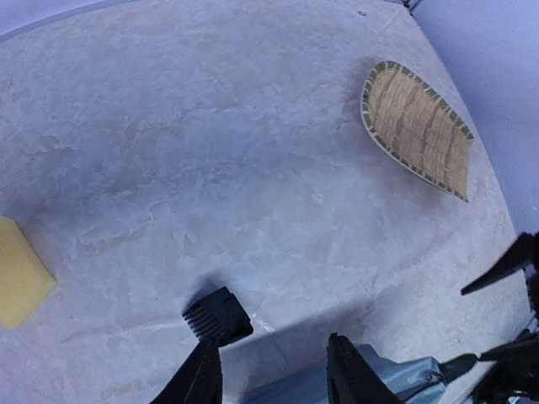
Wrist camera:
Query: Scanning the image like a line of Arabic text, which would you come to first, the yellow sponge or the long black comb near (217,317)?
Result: the long black comb
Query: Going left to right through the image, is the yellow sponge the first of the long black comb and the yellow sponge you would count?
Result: yes
